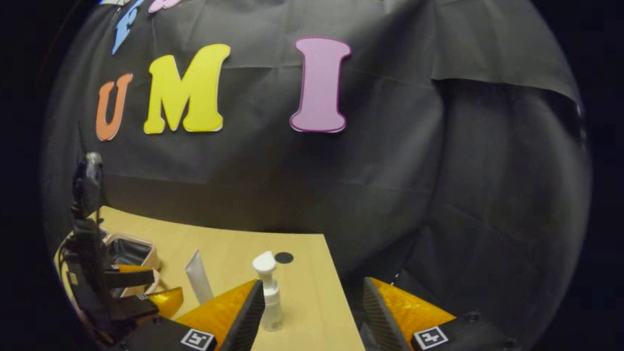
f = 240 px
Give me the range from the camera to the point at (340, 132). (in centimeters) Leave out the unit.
74.3
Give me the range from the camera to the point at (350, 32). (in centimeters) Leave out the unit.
65.2
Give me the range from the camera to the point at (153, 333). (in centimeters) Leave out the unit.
5.6
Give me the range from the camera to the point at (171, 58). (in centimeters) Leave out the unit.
63.3
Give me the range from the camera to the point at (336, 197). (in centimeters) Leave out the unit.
80.0
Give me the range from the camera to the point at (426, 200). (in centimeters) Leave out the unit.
83.6
